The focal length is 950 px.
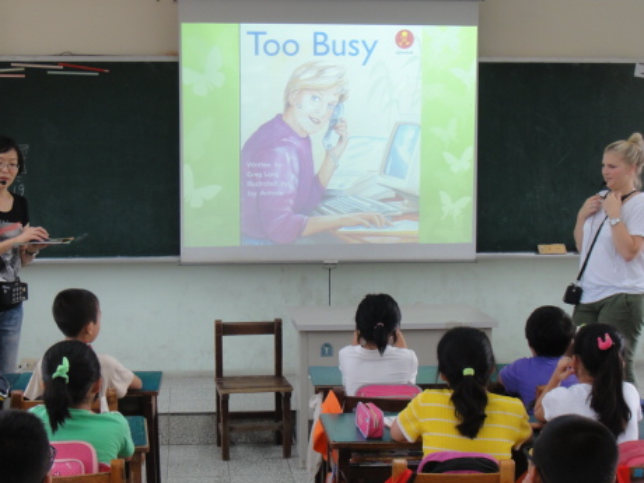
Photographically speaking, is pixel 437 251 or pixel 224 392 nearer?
pixel 224 392

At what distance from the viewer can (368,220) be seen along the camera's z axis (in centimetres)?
593

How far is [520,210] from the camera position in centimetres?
608

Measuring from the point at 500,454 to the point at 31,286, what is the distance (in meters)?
3.88

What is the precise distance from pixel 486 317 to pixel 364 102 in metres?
1.70

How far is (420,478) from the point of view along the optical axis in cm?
242

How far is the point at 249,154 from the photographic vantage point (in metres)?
5.78

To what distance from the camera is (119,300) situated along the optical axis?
19.5 ft

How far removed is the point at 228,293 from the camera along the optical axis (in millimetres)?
6014

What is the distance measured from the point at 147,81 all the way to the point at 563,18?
2.66m

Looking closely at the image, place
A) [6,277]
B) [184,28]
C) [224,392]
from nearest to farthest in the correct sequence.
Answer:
[6,277] → [224,392] → [184,28]

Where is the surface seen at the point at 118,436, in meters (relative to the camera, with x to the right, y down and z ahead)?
(-0.58, 0.56, 2.68)

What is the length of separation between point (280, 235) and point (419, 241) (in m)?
0.87

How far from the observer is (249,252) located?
5848mm

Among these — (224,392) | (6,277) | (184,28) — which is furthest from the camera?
(184,28)

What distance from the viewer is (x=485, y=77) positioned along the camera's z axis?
5.98m

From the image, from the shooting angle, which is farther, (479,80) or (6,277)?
(479,80)

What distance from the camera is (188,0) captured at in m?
5.64

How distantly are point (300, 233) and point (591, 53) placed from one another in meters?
2.20

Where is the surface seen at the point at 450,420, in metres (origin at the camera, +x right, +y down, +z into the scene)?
(0.38, 0.53, 2.78)

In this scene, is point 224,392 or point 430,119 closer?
point 224,392

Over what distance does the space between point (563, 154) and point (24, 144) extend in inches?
132

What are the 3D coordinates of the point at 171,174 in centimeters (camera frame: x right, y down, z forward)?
(-93, -41, 584)
